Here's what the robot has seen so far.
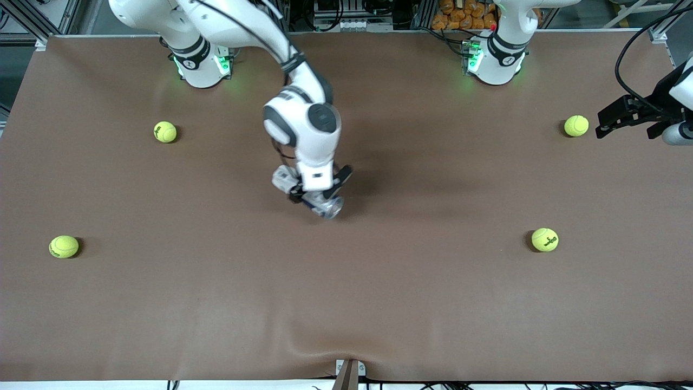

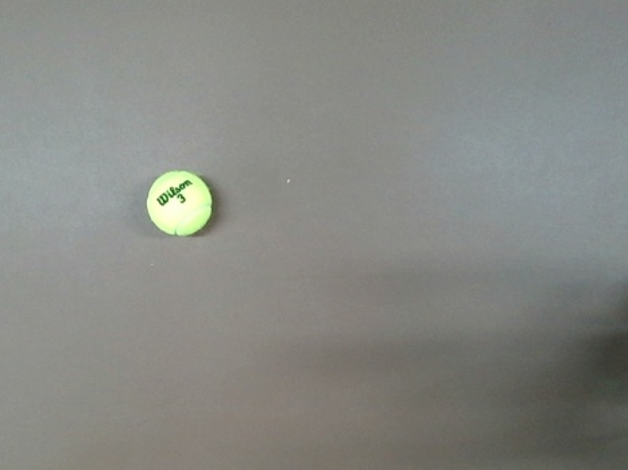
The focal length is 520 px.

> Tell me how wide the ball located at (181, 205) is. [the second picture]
Looks like 6.9 centimetres.
